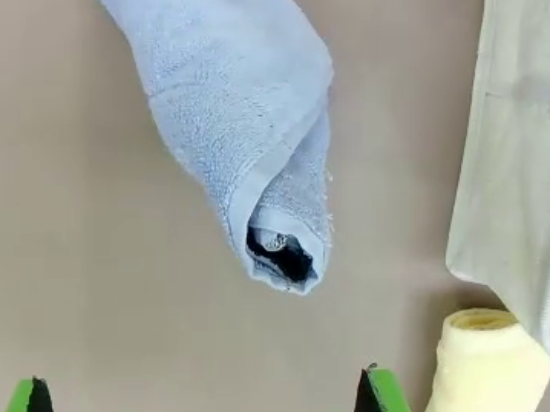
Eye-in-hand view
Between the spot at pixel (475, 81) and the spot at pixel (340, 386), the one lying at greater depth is the spot at pixel (340, 386).
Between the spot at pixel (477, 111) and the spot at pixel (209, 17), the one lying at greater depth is the spot at pixel (477, 111).
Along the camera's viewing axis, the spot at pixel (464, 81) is 14.3in out.
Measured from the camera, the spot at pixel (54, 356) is 15.7in away.
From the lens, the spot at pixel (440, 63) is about 14.2in away.
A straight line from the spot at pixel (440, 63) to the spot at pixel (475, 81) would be 1.1in long.
